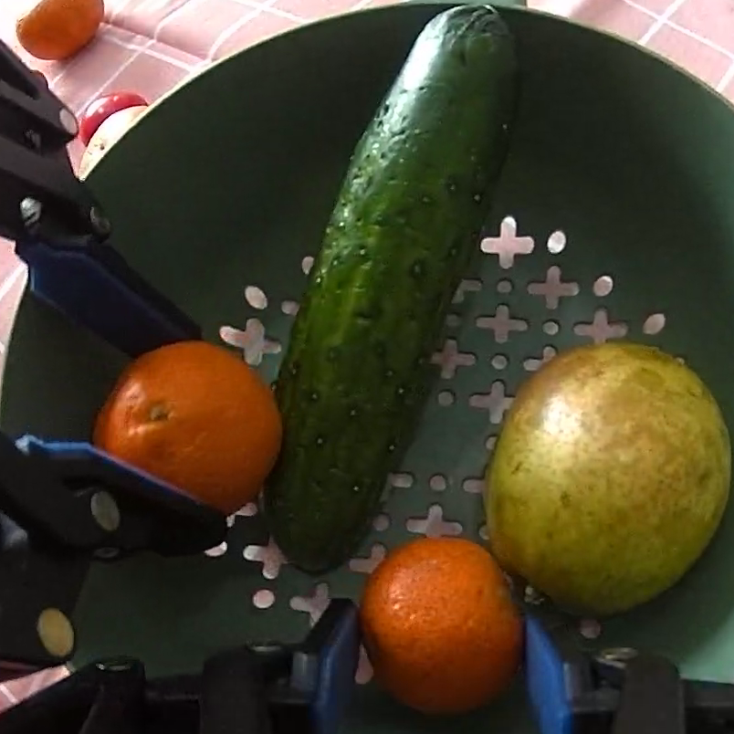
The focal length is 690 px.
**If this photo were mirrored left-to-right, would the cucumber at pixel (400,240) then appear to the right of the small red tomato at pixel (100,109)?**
No

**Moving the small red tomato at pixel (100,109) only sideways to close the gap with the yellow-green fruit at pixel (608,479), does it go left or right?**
Right

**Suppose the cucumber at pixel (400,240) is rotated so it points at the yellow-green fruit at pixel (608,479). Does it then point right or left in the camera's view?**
Right

